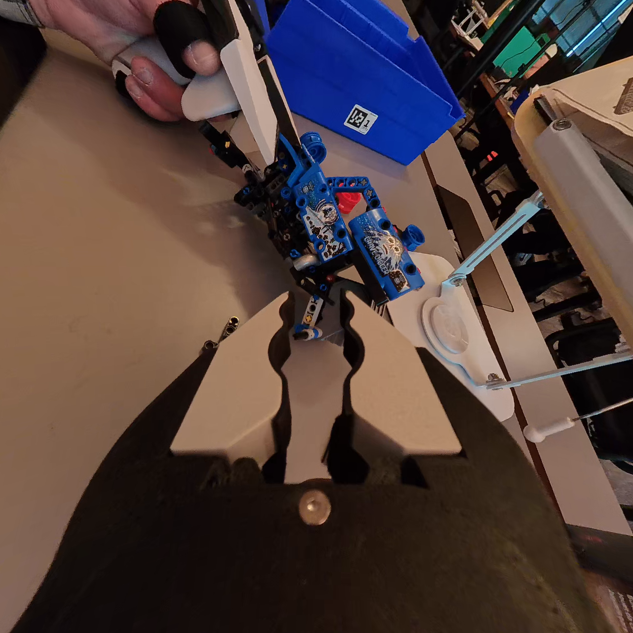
The real-world distance between the spot at pixel <608, 95> and the spot at pixel <520, 179> is approximately 82.6 inches.
The vector from the spot at pixel <626, 178> to the spot at pixel <552, 260> has a length of 81.9 inches.
In the real scene, the spot at pixel <153, 37> and the spot at pixel <504, 393> are separated by 18.9 inches, point to point.
